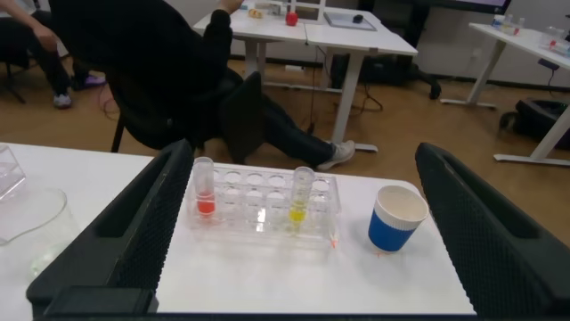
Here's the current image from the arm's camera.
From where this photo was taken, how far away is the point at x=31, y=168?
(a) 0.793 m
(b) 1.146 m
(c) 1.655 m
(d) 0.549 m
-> (d)
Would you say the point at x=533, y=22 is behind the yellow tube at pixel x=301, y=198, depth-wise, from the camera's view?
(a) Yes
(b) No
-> (a)
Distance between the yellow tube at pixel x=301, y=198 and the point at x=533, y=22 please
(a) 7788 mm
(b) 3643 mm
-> (b)
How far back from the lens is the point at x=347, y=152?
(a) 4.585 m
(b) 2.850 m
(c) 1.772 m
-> (c)
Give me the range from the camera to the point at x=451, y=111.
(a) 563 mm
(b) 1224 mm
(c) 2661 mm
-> (c)
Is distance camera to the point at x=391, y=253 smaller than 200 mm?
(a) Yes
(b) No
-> (b)
